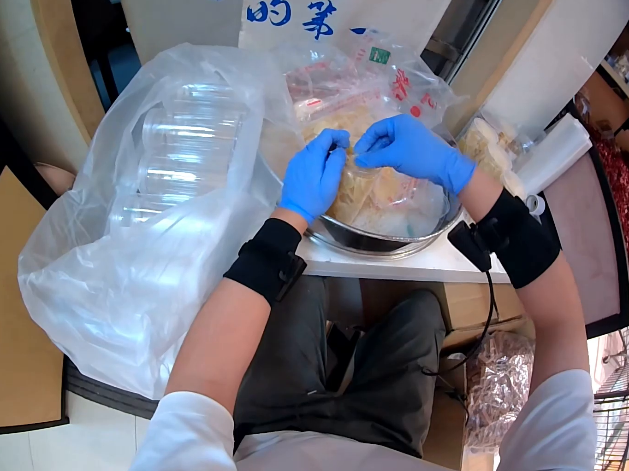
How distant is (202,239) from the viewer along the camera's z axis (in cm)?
27.5

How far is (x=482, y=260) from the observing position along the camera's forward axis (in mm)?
322

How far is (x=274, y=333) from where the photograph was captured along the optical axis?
0.469 metres

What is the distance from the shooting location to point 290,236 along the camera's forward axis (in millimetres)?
346

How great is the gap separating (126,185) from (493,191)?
49.2 centimetres

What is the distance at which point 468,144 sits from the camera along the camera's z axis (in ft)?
1.844

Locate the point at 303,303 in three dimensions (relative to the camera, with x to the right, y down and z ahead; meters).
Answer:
(-0.020, 0.122, 0.503)

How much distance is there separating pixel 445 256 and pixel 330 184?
0.326 m

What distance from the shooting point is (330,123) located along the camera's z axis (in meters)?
0.527

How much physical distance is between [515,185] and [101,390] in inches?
51.76

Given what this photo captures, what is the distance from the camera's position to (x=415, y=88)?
20.57 inches

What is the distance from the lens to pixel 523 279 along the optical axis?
26.4 centimetres

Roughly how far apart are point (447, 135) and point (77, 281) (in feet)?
2.385

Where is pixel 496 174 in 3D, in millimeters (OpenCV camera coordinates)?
(382, -131, 493)

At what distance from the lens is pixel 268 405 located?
411 mm

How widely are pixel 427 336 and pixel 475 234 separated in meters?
0.304

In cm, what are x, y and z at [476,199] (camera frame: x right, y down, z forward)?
(18.3, -4.2, 28.1)

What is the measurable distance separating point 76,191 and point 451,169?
0.512 metres
